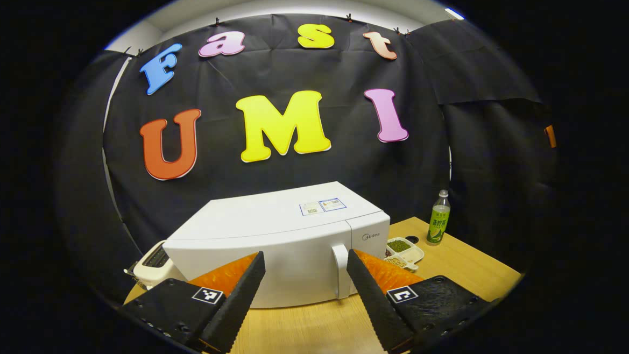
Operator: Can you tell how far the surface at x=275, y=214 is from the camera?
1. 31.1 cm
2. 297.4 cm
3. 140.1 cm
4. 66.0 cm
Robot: 1
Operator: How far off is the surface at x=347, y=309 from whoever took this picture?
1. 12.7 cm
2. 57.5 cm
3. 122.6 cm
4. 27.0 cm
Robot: 4
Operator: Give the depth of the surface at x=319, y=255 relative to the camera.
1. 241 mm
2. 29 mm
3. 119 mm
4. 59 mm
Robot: 1
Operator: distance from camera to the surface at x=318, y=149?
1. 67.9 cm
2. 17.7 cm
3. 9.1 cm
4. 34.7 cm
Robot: 1
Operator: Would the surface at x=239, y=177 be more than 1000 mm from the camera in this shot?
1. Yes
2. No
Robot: 2
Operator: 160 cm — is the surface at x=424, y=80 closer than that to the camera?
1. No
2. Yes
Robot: 2
